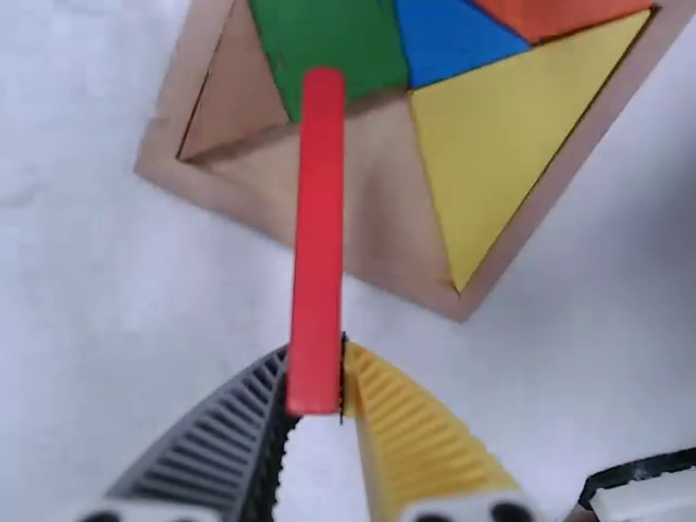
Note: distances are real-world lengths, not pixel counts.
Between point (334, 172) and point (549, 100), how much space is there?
76 millimetres

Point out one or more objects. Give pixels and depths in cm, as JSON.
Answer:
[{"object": "green square", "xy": [332, 38], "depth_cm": 13.3}]

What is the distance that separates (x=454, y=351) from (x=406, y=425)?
106 millimetres

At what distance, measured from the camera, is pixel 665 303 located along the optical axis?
0.620 feet

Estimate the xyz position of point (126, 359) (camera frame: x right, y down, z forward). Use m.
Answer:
(-0.085, 0.038, 0.190)

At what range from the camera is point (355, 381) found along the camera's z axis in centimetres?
10.9

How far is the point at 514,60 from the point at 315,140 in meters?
0.066

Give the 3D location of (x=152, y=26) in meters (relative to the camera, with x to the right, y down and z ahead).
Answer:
(-0.054, -0.065, 0.136)

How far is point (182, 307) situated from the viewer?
0.592 ft

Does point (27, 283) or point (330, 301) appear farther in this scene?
point (27, 283)

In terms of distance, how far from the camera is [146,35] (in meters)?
0.137

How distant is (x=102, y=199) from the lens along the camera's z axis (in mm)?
160

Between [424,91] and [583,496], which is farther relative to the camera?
[583,496]

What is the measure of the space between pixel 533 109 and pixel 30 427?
228 mm

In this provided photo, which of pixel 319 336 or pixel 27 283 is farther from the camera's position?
pixel 27 283

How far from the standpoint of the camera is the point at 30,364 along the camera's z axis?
190mm

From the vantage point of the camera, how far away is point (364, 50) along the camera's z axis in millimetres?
135

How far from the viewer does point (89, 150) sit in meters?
0.152
